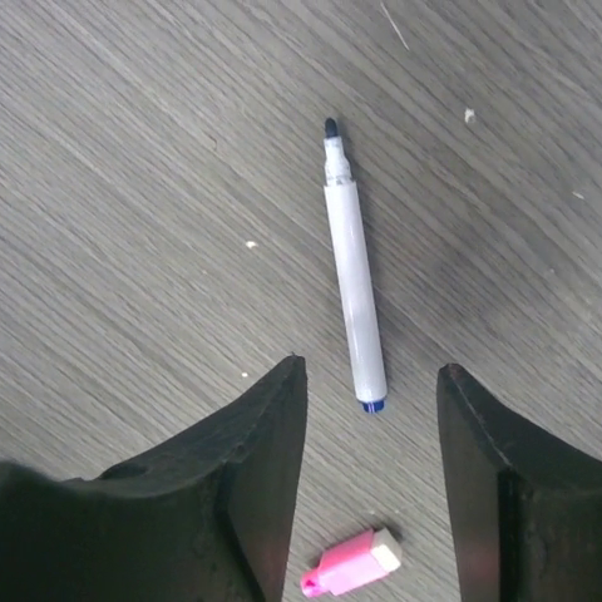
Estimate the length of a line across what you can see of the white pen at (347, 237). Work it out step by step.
Actual size ≈ 8.7 cm
Edge pixels: (329, 118), (374, 412)
Size in the image = √((374 - 329)² + (412 - 118)²) = 297 px
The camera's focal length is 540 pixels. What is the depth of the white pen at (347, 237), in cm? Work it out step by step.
Depth = focal length · actual size / size in the image = 540 · 8.7 / 297 = 15.8 cm
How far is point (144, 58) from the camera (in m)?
0.15
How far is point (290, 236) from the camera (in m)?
0.16
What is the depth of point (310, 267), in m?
0.16
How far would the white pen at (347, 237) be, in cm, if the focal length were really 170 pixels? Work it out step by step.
Depth = focal length · actual size / size in the image = 170 · 8.7 / 297 = 5.0 cm
